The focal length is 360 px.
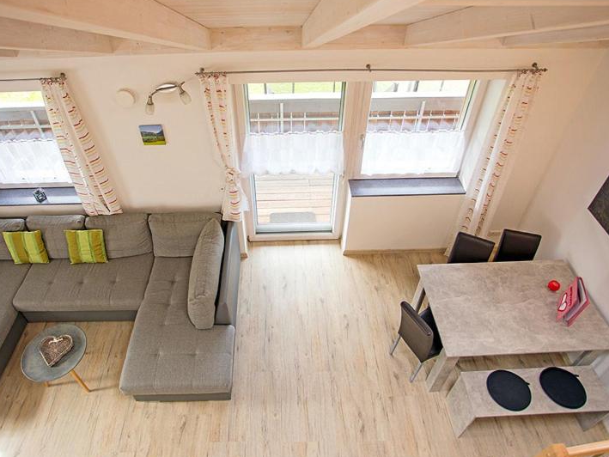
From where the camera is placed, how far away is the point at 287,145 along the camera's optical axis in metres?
3.39

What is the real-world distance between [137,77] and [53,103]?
70cm

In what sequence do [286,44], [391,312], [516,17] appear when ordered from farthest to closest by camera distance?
[391,312] → [286,44] → [516,17]

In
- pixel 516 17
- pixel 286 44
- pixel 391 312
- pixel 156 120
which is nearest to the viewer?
pixel 516 17

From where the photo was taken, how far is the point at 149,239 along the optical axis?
11.6 feet

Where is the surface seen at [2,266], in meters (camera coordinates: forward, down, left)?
(3.36, 0.37, 2.94)

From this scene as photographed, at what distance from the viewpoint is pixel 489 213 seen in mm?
3596

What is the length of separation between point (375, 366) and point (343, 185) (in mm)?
1738

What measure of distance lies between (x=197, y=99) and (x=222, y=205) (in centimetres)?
105

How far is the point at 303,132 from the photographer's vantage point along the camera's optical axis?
334cm

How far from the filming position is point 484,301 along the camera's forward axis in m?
2.92

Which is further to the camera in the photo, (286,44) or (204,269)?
(204,269)

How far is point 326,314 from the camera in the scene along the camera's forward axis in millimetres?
3604

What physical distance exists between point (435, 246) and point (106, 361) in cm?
351

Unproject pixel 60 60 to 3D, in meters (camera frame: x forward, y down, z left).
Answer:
(2.57, -1.28, 1.87)

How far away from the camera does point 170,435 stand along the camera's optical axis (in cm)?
280

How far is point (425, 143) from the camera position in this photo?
11.7 feet

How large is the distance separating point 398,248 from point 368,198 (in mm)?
868

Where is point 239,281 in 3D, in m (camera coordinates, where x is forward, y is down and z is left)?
(3.80, 0.55, 0.70)

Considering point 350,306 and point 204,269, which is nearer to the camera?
point 204,269

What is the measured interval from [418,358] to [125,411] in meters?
2.37

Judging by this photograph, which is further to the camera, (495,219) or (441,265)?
(495,219)

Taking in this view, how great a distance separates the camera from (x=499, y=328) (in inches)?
109
